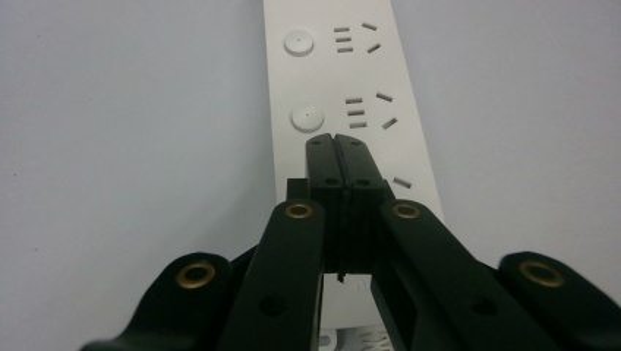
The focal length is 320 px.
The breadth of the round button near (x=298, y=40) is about 0.014 metres.
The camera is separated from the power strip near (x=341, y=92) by 0.153 metres.
